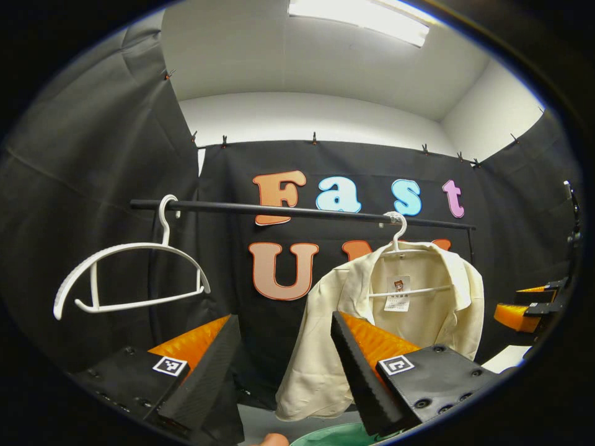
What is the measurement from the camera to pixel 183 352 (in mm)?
74

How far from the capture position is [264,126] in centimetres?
182.8

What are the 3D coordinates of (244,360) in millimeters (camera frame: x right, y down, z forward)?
(-269, 839, 795)

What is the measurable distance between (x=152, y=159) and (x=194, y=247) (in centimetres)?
50.7

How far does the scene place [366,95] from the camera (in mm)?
2027

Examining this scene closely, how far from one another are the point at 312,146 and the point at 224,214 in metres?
0.717

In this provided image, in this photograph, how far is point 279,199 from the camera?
994 mm

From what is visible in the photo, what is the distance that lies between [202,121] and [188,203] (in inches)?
87.04

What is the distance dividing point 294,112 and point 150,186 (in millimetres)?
1915

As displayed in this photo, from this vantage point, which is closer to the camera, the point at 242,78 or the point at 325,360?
the point at 325,360

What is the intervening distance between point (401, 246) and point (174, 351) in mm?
427

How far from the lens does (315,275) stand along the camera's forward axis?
844mm

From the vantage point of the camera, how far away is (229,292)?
0.901 metres

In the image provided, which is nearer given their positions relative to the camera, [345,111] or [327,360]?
[327,360]

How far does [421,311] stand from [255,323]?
78.0 cm

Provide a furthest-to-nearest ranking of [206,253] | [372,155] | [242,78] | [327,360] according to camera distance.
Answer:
[242,78], [372,155], [206,253], [327,360]

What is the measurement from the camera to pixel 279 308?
0.847 meters

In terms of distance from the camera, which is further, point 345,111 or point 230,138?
point 345,111

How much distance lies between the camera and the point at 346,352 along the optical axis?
0.093m

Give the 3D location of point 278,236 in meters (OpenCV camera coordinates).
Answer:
(-0.088, 0.074, 0.921)

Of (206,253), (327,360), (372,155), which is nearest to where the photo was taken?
(327,360)

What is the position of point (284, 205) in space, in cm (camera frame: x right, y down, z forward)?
(-6.6, -10.0, 98.0)

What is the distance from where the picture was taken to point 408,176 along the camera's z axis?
101.1cm
